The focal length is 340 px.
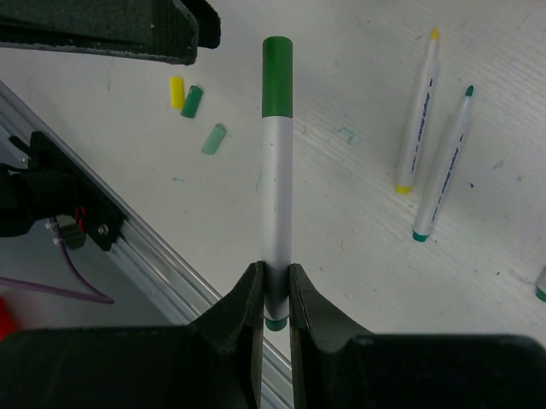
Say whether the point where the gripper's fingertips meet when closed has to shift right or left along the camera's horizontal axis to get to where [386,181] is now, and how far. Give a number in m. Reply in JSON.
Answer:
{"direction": "right", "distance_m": 0.084}

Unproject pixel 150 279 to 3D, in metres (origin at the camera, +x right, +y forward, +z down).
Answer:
(-0.167, 0.431, 0.090)

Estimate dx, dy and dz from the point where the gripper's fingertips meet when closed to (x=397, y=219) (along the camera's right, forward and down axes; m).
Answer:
(0.094, 0.113, -0.010)

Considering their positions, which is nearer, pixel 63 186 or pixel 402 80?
pixel 402 80

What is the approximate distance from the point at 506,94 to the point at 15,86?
61.1 centimetres

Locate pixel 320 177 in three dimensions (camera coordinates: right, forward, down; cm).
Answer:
(3.5, 28.7, -2.8)

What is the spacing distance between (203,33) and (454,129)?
0.579 feet

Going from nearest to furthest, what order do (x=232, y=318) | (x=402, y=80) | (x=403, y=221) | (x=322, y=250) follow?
(x=232, y=318)
(x=402, y=80)
(x=403, y=221)
(x=322, y=250)

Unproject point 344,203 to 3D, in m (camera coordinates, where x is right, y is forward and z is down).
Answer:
(0.054, 0.282, -0.006)

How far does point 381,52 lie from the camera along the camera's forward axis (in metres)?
0.239

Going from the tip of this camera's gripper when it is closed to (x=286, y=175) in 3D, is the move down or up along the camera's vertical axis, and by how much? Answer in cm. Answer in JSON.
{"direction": "up", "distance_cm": 3.2}

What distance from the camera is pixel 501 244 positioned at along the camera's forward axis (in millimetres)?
232

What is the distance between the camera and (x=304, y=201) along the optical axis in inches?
11.81

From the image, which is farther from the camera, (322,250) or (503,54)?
(322,250)

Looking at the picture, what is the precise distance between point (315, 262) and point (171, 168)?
0.623 feet

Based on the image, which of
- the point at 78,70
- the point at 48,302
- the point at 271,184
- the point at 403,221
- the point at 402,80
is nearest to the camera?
the point at 271,184

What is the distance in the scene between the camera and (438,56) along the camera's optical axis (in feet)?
0.732

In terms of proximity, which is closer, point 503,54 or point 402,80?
point 503,54

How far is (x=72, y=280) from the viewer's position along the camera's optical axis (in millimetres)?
532

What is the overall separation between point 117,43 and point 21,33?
0.88 inches

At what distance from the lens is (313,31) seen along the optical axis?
25.9 cm

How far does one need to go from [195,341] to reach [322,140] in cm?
25.7

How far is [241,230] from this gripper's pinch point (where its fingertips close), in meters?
0.197

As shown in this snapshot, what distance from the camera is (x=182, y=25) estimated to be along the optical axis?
0.093 metres

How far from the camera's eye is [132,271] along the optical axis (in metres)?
0.446

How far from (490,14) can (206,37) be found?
18.1 cm

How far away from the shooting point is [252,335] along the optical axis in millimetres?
69
